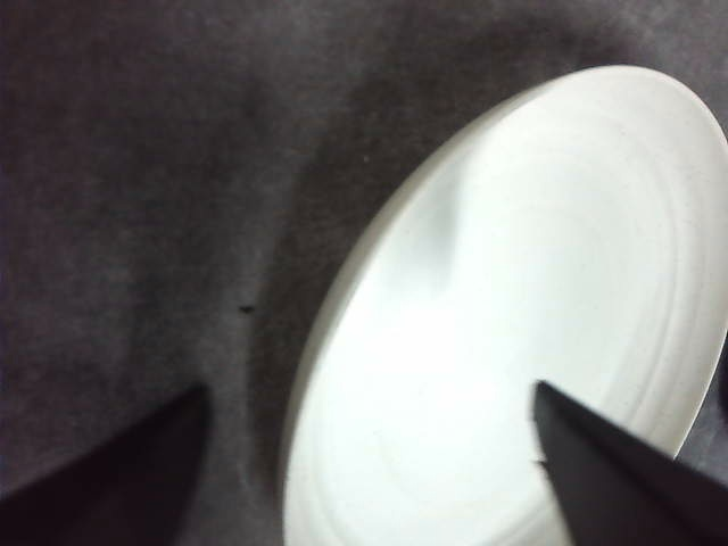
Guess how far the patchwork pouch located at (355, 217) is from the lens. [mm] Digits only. Not found
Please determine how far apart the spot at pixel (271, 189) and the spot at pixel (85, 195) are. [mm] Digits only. 38
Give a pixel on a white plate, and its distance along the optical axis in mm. (535, 296), 177 millimetres
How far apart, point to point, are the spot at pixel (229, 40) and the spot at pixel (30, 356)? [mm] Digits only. 77
